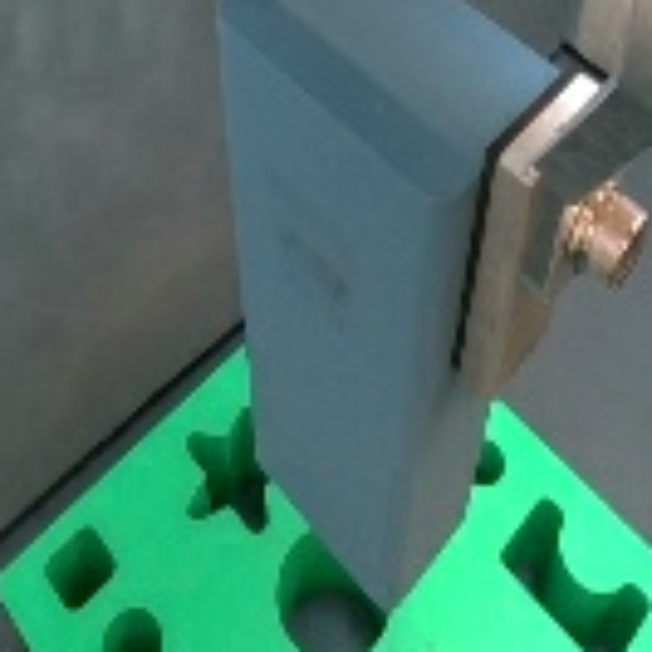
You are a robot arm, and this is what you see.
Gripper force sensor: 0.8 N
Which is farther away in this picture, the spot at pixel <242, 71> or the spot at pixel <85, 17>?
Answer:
spot at pixel <85, 17>
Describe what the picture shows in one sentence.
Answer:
A blue-grey block with a metal piece against its side stands over a bright green board with cut-out holes of various shapes, with grey surfaces around it.
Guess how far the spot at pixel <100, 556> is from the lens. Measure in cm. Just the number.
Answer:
37.1
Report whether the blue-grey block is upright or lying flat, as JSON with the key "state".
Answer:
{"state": "upright"}
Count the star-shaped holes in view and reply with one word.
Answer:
One
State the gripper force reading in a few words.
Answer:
0.8 N
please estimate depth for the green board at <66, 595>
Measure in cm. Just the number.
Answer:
36.7
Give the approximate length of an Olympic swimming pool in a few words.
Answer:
50 metres
